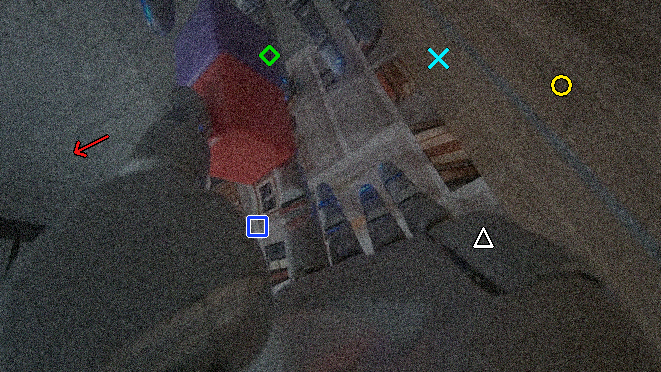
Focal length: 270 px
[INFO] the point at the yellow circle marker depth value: 21.5 centimetres
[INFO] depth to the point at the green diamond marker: 15.3 centimetres
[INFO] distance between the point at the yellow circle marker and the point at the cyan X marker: 26.8 centimetres
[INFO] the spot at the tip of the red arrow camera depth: 98.1 centimetres
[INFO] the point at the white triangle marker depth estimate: 7.1 centimetres
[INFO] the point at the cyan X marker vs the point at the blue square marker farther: the point at the blue square marker
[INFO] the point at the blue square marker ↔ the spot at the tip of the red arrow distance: 76.6 centimetres
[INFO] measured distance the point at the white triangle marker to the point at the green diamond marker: 13.7 centimetres
